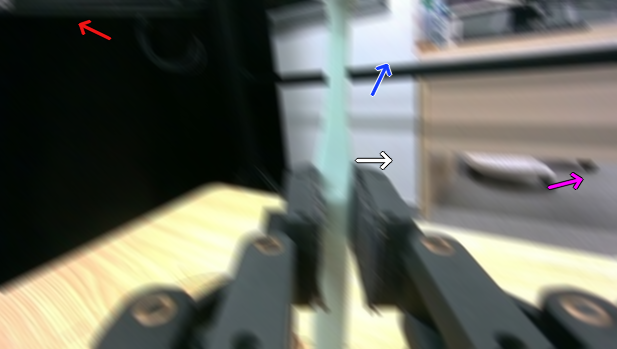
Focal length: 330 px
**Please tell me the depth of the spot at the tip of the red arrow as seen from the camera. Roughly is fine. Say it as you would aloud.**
one hundred four centimetres

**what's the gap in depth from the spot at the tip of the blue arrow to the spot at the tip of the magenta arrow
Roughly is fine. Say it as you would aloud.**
thirty-six centimetres

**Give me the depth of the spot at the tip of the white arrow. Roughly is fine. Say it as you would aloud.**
one hundred forty-five centimetres

